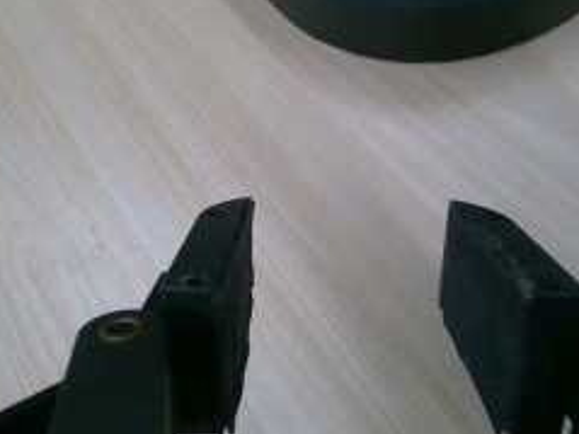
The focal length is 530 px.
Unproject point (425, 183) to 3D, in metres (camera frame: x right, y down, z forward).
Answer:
(0.043, -0.011, 0.167)

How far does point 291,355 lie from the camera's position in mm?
161

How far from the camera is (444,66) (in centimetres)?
17.6

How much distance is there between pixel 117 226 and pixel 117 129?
0.039 meters

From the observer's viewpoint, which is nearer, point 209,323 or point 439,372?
point 209,323

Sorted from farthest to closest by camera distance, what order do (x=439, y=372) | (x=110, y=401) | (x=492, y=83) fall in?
(x=492, y=83)
(x=439, y=372)
(x=110, y=401)

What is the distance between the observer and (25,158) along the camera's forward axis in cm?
20.6

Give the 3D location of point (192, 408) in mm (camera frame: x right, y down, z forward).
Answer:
(-14, 27, 75)

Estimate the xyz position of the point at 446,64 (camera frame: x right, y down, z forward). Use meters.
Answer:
(0.054, -0.052, 0.176)

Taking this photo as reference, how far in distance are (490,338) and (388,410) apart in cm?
8.1

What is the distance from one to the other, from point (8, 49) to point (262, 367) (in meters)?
0.174

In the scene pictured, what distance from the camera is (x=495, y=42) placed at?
0.166 meters

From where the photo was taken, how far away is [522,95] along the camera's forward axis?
6.59 inches

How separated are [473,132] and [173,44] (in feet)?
0.388

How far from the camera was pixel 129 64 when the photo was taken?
0.207 meters

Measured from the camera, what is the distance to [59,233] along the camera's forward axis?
19.2 cm

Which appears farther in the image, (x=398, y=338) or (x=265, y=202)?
(x=265, y=202)

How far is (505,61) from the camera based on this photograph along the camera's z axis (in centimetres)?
17.2

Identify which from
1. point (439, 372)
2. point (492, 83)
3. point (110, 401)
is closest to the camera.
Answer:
point (110, 401)

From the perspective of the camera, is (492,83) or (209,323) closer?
(209,323)

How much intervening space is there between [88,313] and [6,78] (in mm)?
111

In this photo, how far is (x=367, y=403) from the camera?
0.153 metres

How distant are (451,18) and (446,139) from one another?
3.7 cm
